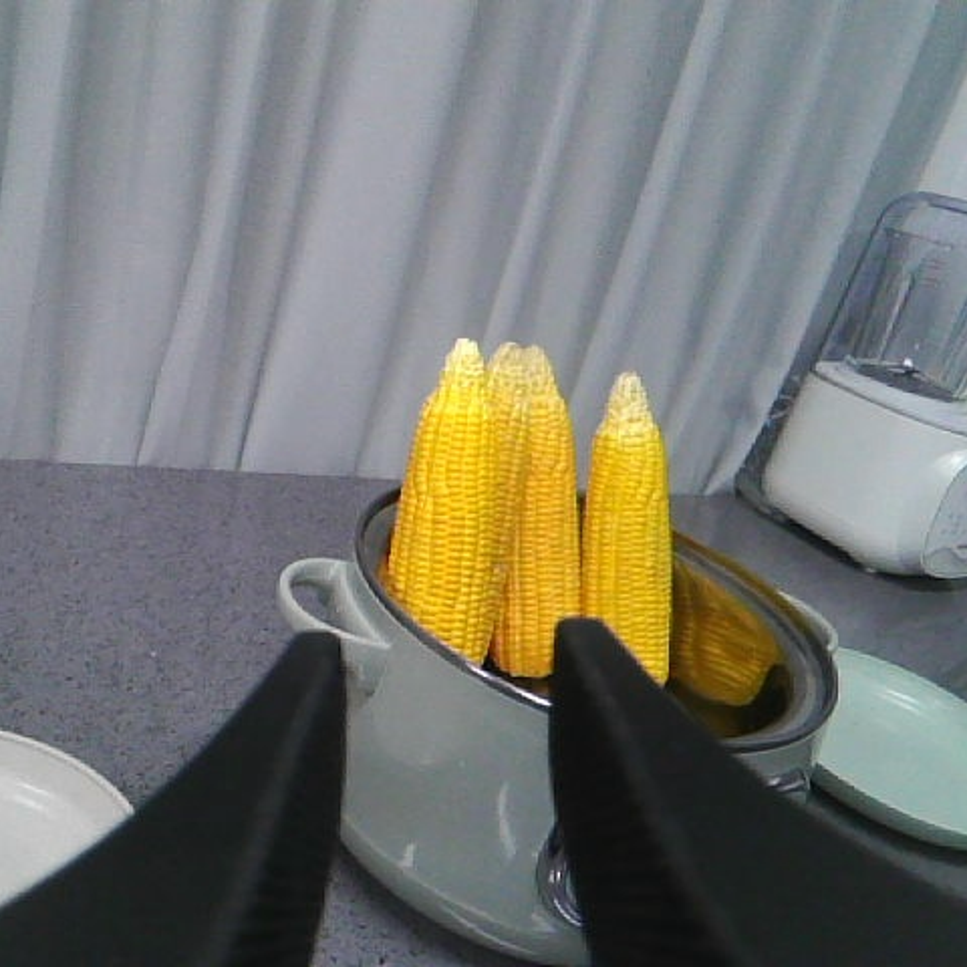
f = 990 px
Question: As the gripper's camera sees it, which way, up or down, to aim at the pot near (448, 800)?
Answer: down

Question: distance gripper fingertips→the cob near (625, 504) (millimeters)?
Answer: 427 millimetres

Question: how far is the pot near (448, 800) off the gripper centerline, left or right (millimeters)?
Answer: 7 millimetres right

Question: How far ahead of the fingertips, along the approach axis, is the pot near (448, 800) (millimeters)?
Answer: 222 millimetres

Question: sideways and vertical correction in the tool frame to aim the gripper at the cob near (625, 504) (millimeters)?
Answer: 106 millimetres right; 152 millimetres down

